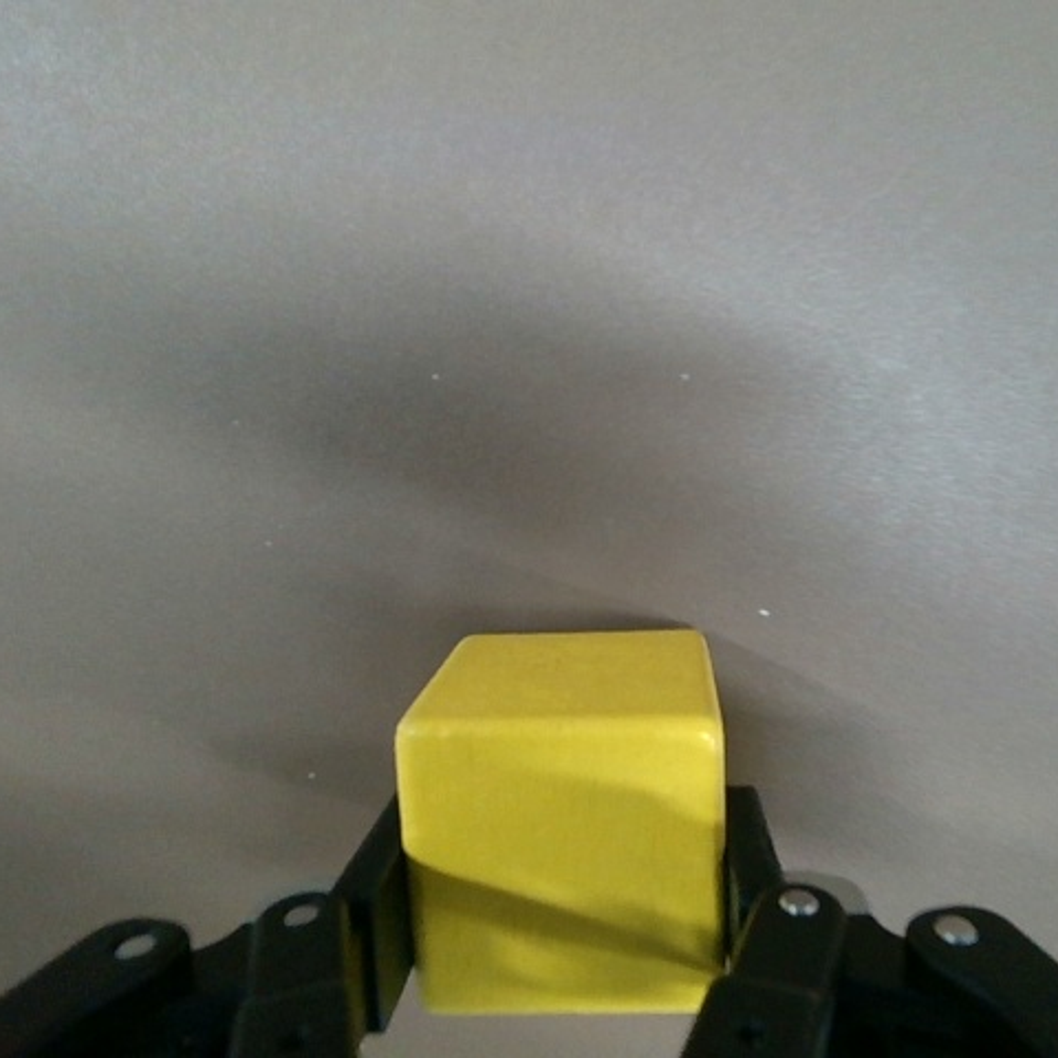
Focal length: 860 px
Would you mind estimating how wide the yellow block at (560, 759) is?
Roughly 4.9 centimeters.

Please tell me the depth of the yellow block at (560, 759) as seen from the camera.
That's 12.9 centimeters.

